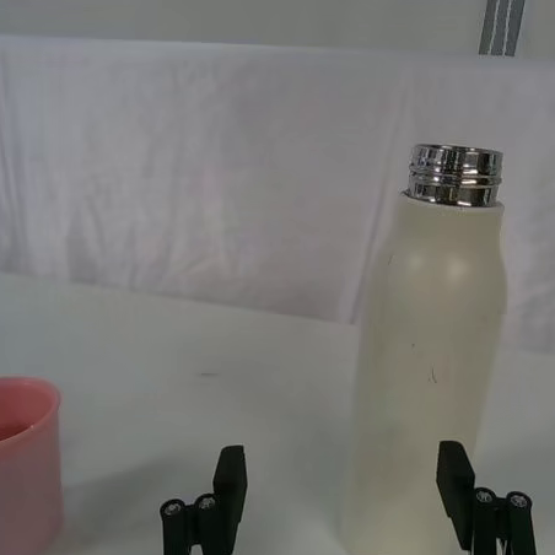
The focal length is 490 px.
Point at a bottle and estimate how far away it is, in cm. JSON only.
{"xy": [435, 294], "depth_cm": 20.2}
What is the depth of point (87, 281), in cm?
71.3
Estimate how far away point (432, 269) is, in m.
0.20
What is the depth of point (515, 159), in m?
0.54
